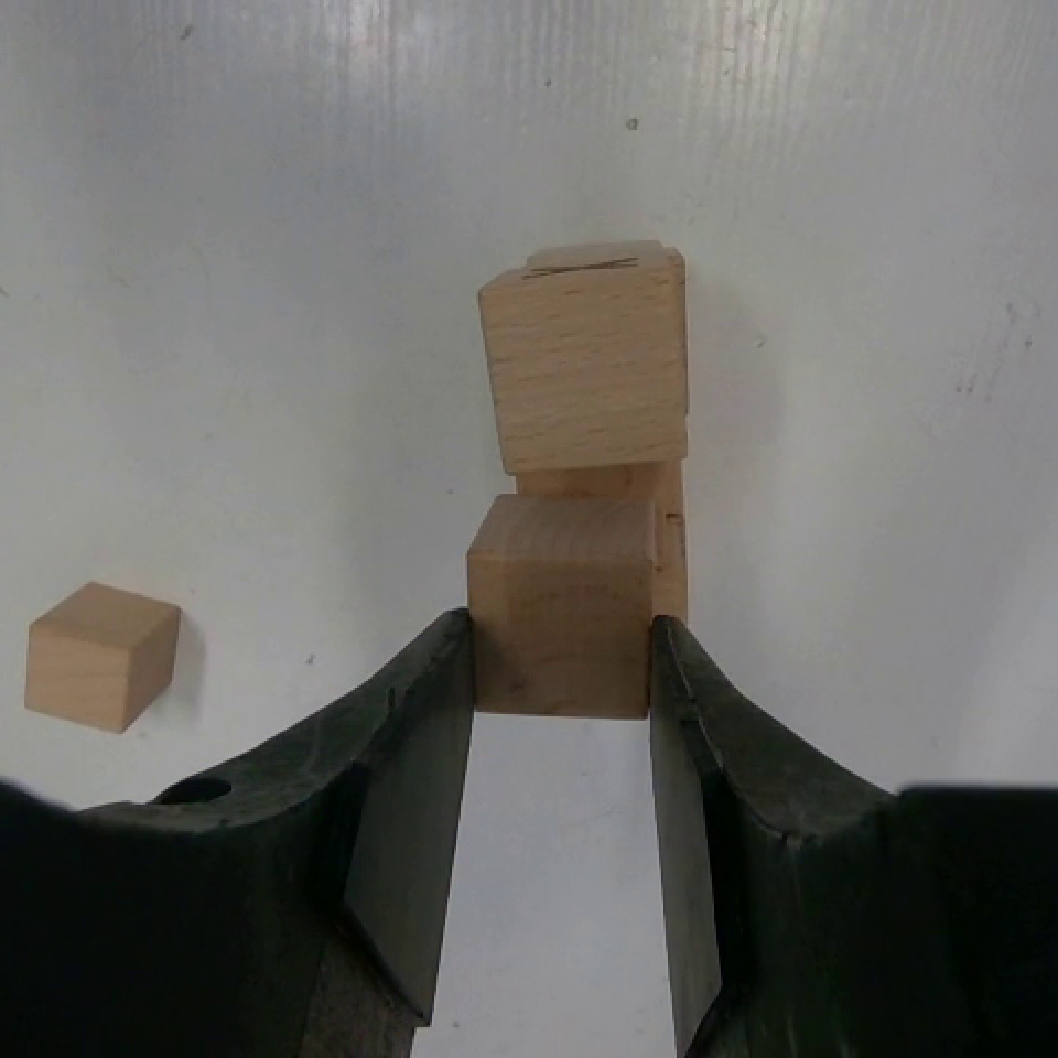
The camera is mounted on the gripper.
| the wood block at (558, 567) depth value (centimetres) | 13.9 |
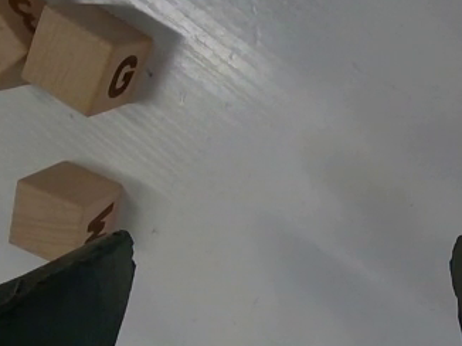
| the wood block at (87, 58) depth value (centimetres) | 19.4 |
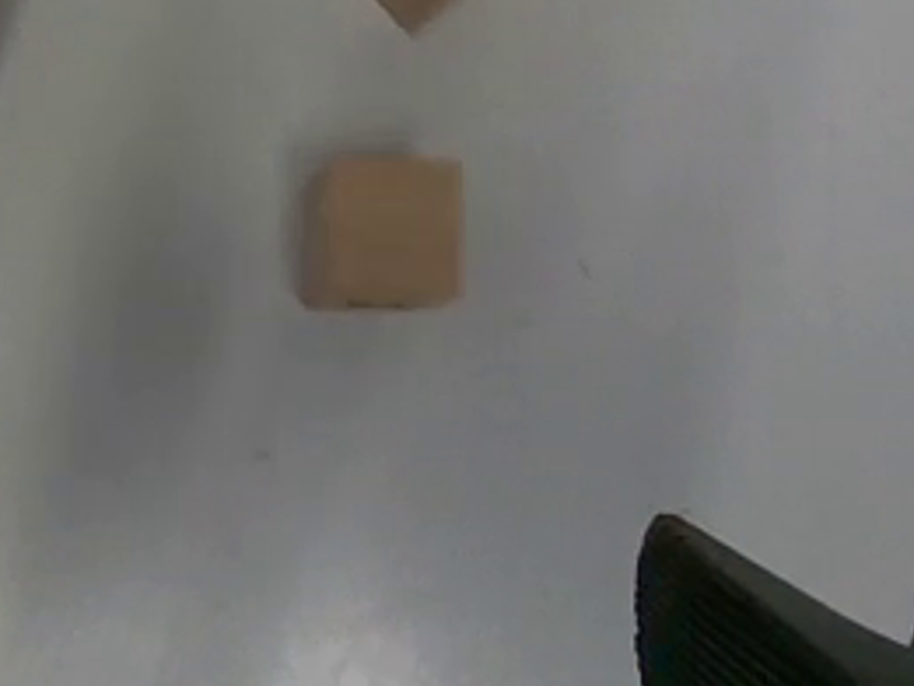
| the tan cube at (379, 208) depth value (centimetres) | 29.1 |
